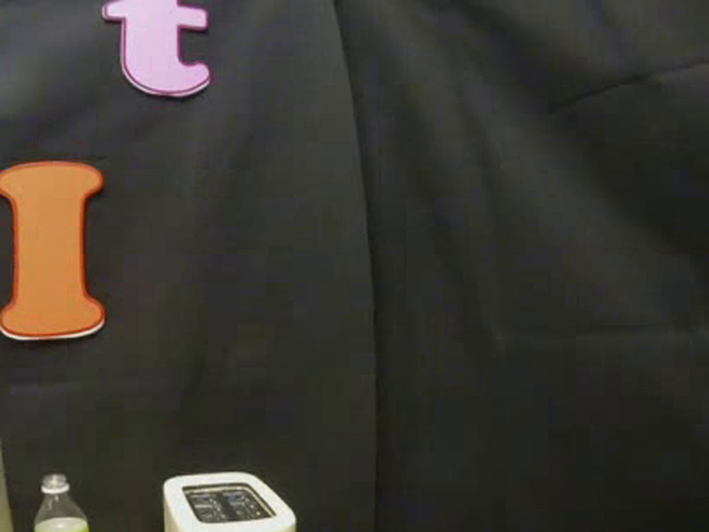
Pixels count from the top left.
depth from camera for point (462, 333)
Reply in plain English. The distance between the lens and point (462, 333) is 90.7 cm.
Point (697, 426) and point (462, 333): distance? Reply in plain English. A string stretched from point (697, 426) to point (462, 333) would measure 42.2 cm.
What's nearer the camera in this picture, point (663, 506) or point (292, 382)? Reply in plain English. Weighing point (663, 506) against point (292, 382) for camera distance, the nearer is point (663, 506).
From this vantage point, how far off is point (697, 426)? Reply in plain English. Seen from the camera, point (697, 426) lies at a depth of 57.7 cm.
